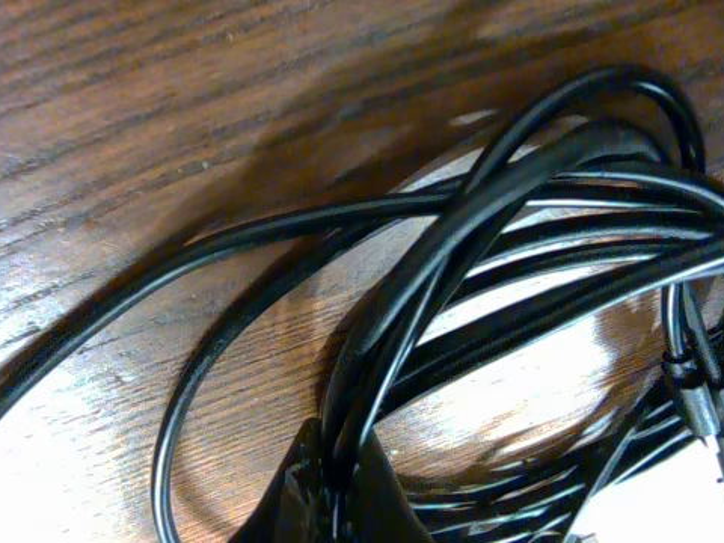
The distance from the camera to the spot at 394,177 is 2.9 in.
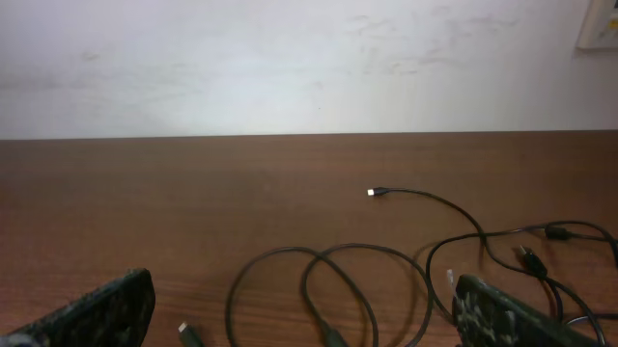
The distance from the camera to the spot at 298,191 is 18.1 in.
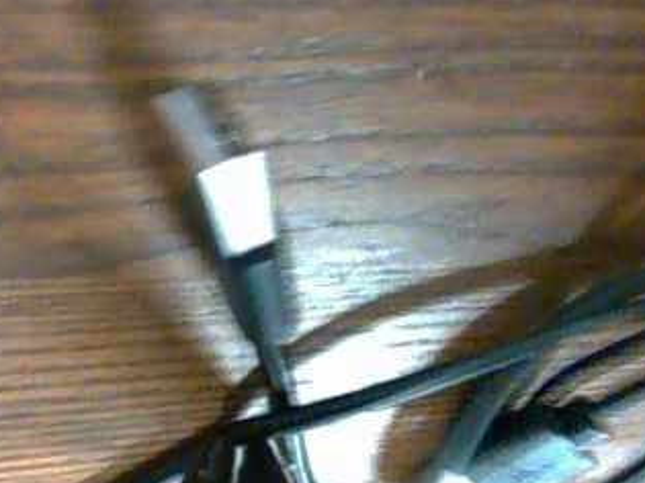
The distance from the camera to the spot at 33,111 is 2.7 in.
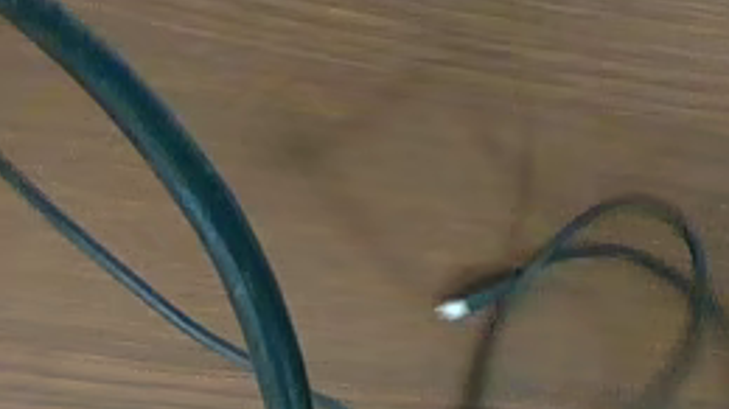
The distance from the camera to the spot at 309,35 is 15.3 in.
